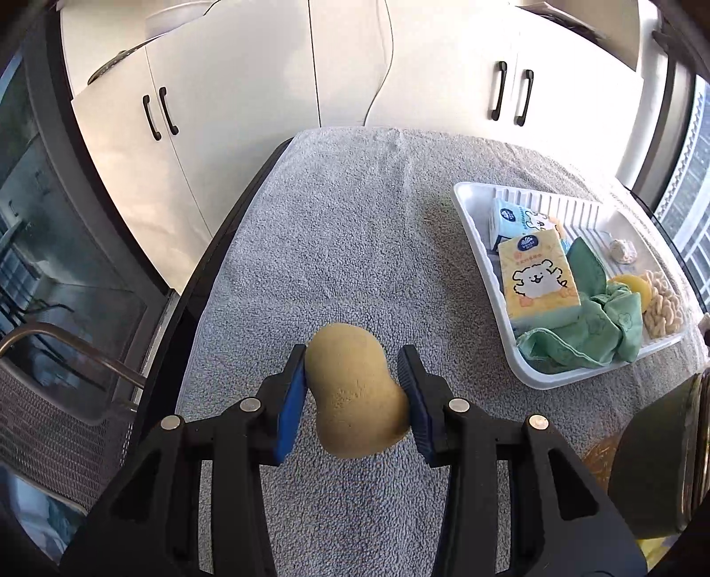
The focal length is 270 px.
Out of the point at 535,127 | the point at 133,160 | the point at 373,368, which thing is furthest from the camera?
the point at 133,160

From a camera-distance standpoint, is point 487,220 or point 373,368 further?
point 487,220

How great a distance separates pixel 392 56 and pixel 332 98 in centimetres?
14.4

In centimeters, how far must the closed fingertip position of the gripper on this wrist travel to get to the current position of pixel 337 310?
5.7

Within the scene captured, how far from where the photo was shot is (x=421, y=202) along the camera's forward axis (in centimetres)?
26.1

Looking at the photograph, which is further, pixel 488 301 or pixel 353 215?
pixel 353 215

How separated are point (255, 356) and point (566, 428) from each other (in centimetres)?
21.2

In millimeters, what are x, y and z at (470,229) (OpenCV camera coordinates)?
(88, -41, 188)

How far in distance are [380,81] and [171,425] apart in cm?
54.1

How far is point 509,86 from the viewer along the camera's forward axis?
35.3 centimetres

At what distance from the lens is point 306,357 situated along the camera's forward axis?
102mm

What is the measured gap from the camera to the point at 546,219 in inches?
7.86

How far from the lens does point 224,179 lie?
1.934 ft

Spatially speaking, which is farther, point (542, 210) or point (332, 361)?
point (542, 210)

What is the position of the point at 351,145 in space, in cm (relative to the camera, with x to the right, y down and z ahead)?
(-0.1, -19.7, 35.5)

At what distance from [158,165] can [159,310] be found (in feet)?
2.344

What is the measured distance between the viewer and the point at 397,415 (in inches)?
3.30

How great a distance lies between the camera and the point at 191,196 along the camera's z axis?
24.95 inches

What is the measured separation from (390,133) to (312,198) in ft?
0.710

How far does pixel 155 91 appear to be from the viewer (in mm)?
380

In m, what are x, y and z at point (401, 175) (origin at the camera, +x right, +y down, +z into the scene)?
(0.057, -0.124, 0.291)

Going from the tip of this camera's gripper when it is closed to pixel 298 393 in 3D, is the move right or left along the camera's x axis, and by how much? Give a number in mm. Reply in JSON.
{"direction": "left", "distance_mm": 19}

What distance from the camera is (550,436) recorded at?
0.053 metres

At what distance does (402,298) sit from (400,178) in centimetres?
16.4

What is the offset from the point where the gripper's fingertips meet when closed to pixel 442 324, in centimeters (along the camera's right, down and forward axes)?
(6.1, -0.8, 4.4)

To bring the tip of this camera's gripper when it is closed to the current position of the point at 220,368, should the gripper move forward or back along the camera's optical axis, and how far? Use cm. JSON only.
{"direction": "forward", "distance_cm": 2.8}

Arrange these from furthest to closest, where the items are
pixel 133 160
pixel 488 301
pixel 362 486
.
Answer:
pixel 133 160, pixel 488 301, pixel 362 486
